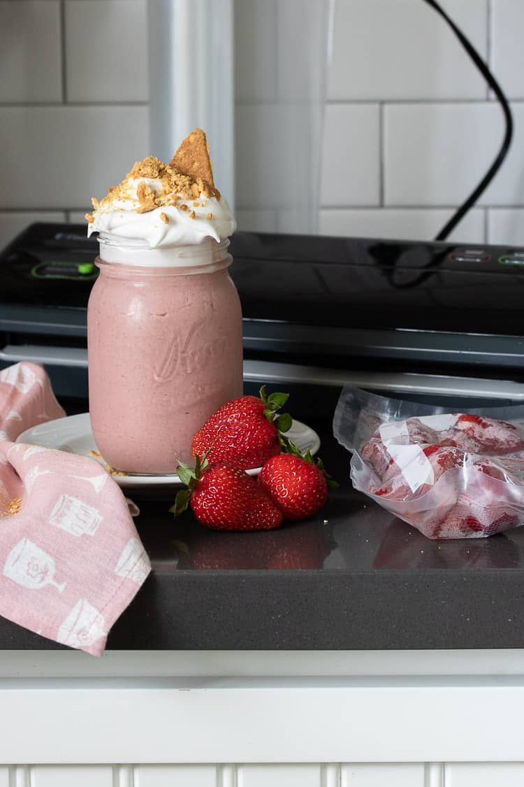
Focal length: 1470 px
Q: How much is the width of the glass mason jar at (160,350) (cm)? Answer in JSON.
A: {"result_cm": 8.2}
Q: Find the depth of the fresh strawberry at (225,498). (in cm) Answer in JSON.
A: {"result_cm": 72.8}
Q: Does the width of the graham cracker piece at (194,158) exceed 1 centimetre? Answer in JSON.
A: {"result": true}
Q: will need to grip the fresh strawberry at (225,498), how wide is it
(in cm) Answer in JSON.
A: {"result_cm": 3.3}
Q: Between the glass mason jar at (160,350) and the white plate at (85,443), which object is physically bigger? Answer in JSON.
A: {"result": "white plate"}
Q: Estimate the distance that separates the graham cracker piece at (194,158) and the white plate at (85,443). (in cm) Answer in JSON.
A: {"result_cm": 17.8}
